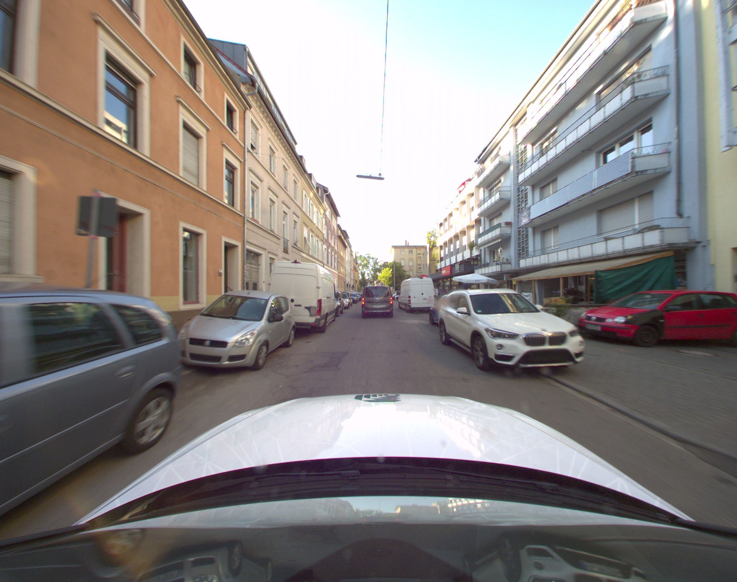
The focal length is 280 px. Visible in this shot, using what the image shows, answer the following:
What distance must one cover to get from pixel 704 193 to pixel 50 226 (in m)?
17.4

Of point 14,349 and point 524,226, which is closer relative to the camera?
point 14,349

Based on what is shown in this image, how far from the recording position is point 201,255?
32.4 feet

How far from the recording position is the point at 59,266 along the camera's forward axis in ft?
17.6

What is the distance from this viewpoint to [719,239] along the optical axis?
8494 millimetres

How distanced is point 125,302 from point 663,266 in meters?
13.9

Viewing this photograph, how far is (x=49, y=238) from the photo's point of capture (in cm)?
523

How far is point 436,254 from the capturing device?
7211 centimetres

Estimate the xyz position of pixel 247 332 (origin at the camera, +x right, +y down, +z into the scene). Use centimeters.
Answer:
(-250, 84, 546)

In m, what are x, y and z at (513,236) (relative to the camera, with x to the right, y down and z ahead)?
(10.58, -3.93, 20.88)

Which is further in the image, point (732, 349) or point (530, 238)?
point (530, 238)

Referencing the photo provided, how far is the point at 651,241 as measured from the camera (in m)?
9.60

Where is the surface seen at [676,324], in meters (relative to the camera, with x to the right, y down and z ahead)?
(7.69, 0.89, 7.00)

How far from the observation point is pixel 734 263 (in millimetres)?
8283

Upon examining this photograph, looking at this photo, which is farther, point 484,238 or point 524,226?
point 484,238

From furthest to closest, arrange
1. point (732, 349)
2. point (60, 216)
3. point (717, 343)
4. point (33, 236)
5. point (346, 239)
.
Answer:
1. point (346, 239)
2. point (717, 343)
3. point (732, 349)
4. point (60, 216)
5. point (33, 236)

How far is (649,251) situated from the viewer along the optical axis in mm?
10046

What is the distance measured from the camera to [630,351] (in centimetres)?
636

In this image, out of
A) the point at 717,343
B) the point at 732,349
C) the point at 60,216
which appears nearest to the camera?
the point at 60,216

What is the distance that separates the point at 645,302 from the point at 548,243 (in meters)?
10.8

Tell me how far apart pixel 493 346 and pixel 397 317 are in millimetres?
11001

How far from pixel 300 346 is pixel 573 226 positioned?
600 inches

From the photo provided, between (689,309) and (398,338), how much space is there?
25.2 ft
